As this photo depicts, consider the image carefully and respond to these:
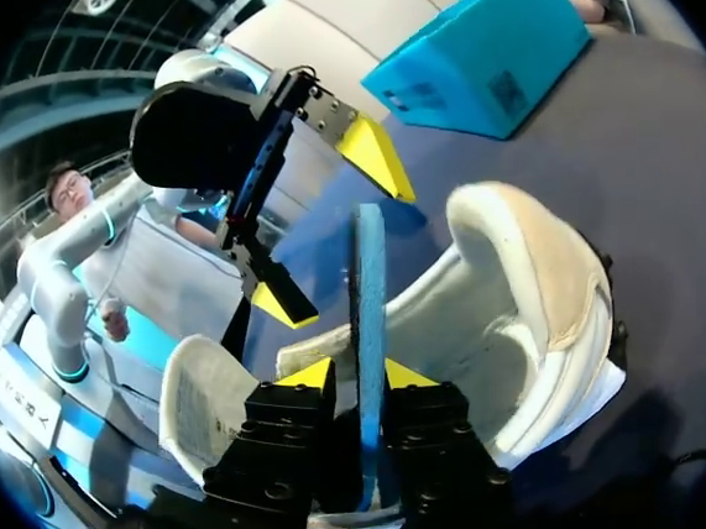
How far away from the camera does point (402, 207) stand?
0.341m

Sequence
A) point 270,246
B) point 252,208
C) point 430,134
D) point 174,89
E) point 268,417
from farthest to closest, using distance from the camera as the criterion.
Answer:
1. point 270,246
2. point 430,134
3. point 252,208
4. point 174,89
5. point 268,417

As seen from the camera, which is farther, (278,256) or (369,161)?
(278,256)

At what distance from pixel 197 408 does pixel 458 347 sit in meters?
0.129

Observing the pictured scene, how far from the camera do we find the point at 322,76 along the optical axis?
58.57 inches

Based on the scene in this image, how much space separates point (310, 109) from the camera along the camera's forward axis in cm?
11.7

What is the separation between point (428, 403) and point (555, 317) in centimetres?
4.8

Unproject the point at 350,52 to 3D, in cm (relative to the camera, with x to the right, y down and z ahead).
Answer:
(-2.7, -159.5, 148.3)

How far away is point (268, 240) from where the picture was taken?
2192mm

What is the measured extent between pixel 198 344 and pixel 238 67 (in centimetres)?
184.7

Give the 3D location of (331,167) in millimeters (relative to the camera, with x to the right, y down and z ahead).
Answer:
(-158, -724, 1849)

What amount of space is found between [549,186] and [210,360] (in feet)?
0.847

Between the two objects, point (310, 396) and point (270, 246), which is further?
point (270, 246)

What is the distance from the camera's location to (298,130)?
1.640 metres

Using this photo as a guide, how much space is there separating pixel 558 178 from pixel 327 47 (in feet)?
6.592

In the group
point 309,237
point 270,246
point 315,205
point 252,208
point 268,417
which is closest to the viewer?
point 268,417

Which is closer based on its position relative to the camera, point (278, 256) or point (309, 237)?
point (309, 237)

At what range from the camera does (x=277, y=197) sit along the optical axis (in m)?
2.037

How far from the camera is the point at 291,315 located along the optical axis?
0.460ft

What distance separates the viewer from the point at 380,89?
411 millimetres

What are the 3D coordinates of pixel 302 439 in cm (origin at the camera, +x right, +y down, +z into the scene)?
(-1.4, 4.9, 6.0)

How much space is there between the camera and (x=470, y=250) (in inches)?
3.31

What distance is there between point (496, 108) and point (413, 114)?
0.231 meters
